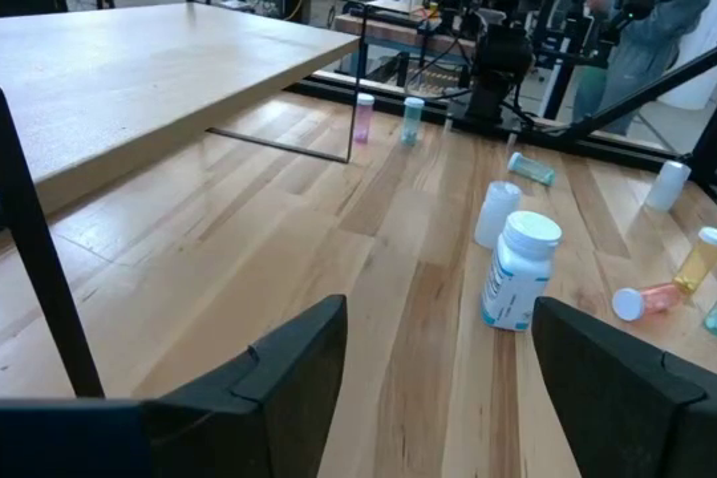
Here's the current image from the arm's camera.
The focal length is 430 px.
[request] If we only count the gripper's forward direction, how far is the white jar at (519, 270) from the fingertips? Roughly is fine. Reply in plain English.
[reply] 18 cm or so.
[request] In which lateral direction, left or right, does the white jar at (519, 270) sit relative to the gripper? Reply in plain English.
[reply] Right, judging by the image.
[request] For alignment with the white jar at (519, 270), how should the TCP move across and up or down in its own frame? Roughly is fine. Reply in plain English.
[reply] Shift 7 cm right and 7 cm down.
